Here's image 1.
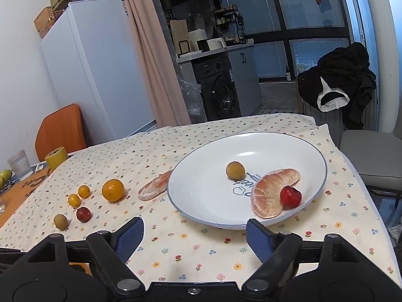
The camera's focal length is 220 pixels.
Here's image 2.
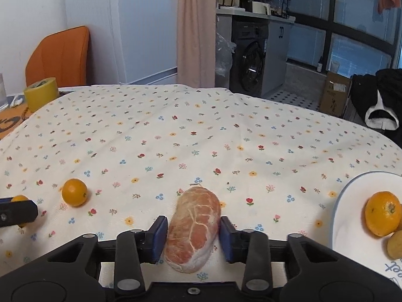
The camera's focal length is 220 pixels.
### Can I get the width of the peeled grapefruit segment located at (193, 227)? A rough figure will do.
3 cm

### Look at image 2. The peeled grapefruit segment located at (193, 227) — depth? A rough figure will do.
13 cm

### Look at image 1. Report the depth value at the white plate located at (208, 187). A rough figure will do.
32 cm

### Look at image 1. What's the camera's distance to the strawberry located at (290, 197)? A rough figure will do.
22 cm

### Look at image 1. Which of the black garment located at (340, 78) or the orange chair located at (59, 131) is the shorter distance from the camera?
the black garment

